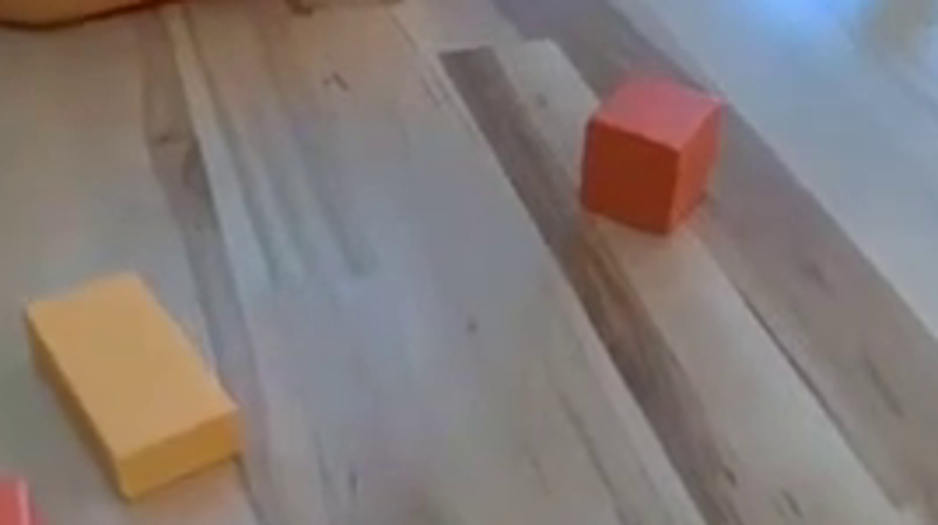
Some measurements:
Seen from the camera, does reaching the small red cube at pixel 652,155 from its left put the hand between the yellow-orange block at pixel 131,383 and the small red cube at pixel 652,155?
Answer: Yes
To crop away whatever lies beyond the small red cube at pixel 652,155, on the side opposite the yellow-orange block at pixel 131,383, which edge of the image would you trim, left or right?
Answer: Right
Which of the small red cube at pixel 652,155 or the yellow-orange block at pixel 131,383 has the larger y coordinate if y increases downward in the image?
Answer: The yellow-orange block
